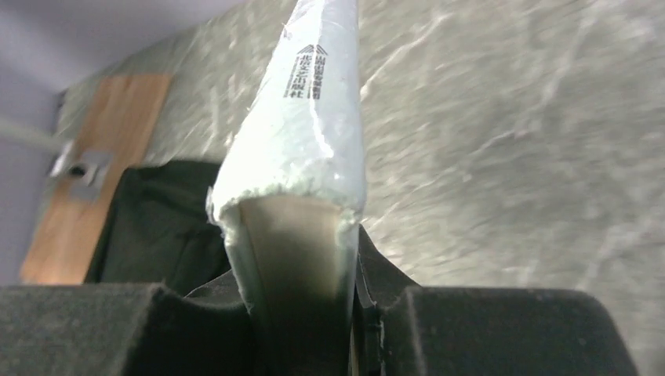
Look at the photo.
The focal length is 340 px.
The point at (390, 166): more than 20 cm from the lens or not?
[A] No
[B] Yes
[B]
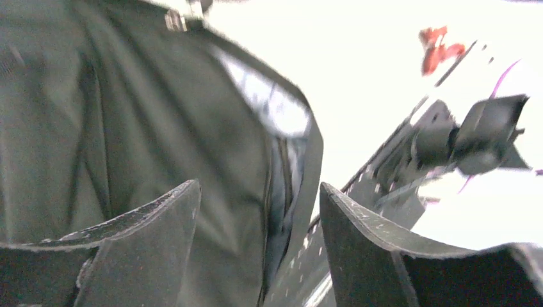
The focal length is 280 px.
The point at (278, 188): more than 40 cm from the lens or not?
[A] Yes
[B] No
[B]
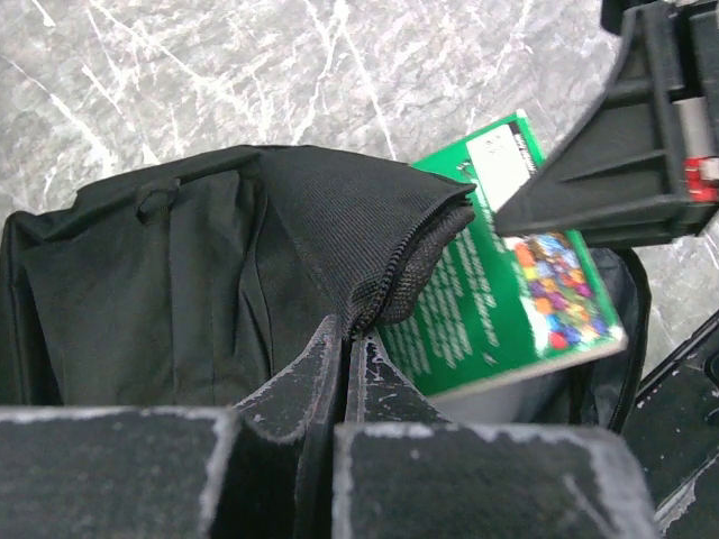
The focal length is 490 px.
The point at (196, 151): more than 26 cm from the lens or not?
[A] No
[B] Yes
[B]
